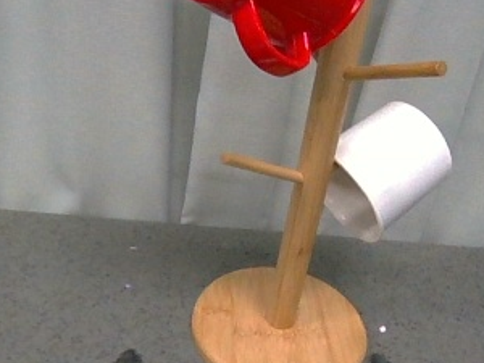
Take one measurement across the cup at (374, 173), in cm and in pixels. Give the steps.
Real span ≈ 9.2 cm
Endpoints: (333, 212), (430, 121)
Span in the image = √((430 - 333)² + (212 - 121)²) = 133 px
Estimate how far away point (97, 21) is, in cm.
48.8
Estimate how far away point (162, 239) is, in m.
0.575
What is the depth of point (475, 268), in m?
0.579
